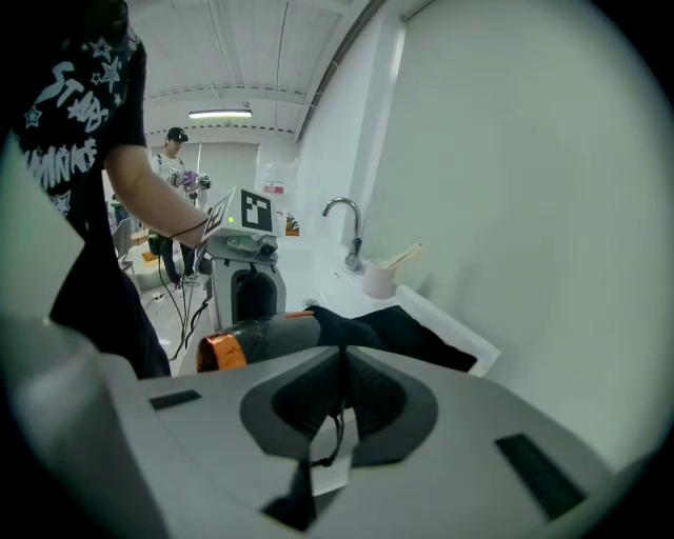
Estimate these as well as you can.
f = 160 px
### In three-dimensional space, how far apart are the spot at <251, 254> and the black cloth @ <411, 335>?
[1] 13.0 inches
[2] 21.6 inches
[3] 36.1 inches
1

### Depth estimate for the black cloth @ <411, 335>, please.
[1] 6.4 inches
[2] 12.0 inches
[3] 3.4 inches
2

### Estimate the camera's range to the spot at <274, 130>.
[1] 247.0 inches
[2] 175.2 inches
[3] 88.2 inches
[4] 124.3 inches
4

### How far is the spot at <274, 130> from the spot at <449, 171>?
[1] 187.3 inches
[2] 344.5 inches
1

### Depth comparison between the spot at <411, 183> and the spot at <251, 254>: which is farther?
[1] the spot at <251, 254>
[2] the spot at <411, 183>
2

